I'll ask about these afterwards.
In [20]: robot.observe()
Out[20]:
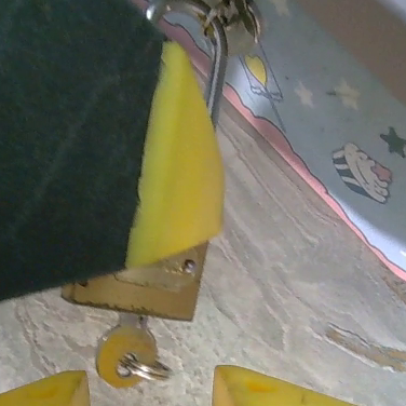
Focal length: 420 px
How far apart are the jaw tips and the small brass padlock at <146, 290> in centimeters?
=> approx. 2.3 cm
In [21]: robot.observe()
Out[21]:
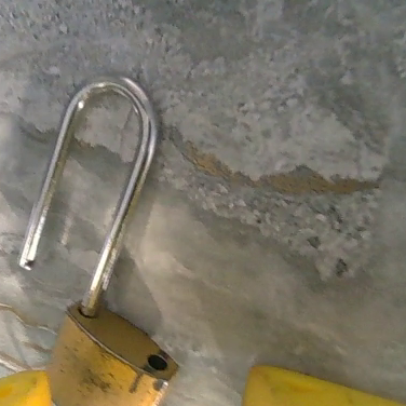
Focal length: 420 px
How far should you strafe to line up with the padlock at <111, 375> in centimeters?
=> 0.9 cm left
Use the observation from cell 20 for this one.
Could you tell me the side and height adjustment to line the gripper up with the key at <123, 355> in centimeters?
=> 0.6 cm left / 0.6 cm up
